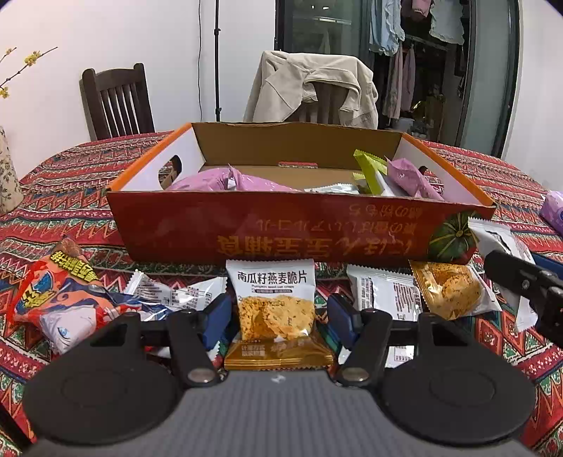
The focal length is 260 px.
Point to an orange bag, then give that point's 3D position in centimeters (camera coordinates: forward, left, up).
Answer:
(59, 299), at (12.1, 14.2, -4.2)

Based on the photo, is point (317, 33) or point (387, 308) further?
point (317, 33)

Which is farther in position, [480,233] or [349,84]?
[349,84]

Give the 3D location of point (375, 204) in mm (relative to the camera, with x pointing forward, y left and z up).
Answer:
(170, -66, 20)

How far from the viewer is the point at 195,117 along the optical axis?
1.529 m

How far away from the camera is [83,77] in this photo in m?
0.527

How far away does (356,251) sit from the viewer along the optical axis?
199 mm

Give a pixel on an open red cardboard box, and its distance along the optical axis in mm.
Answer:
[299,229], 184 mm

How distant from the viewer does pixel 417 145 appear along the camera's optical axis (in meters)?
0.312

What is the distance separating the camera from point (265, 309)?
0.159 meters

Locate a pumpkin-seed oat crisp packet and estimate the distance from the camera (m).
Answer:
[272,306], 0.163 m

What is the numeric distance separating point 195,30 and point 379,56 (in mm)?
2227

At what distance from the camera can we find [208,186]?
0.699ft

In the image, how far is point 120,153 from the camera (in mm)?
467

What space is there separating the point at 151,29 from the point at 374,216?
1332mm

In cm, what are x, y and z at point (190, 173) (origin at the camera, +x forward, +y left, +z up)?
(32.6, 11.7, 7.9)

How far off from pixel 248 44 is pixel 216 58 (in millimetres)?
243

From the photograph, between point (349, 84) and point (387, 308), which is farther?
point (349, 84)

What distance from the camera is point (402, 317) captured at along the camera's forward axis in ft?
0.513

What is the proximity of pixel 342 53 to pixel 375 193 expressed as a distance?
1.969 meters
